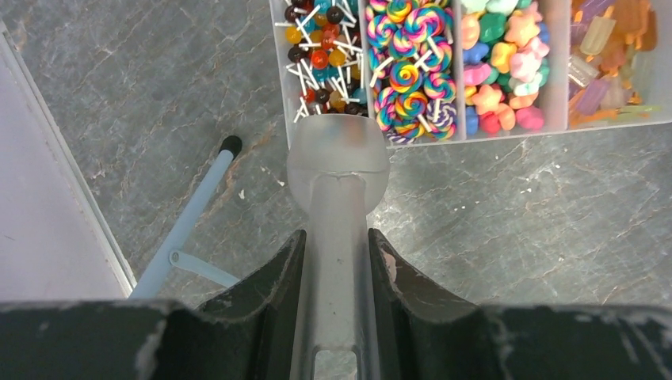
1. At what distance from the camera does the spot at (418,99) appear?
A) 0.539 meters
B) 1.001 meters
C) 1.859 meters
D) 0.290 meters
D
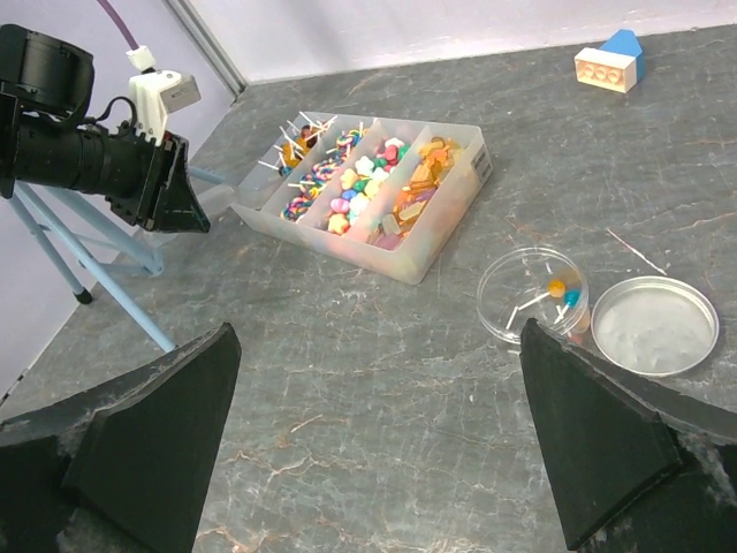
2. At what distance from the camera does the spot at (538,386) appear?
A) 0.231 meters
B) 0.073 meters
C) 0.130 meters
C
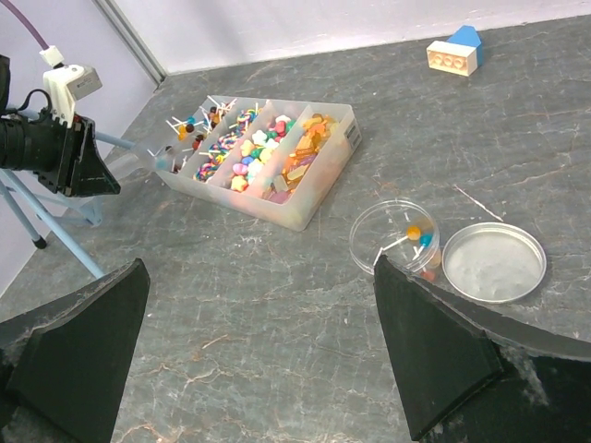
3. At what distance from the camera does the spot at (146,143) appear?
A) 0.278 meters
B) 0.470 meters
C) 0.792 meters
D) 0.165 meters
C
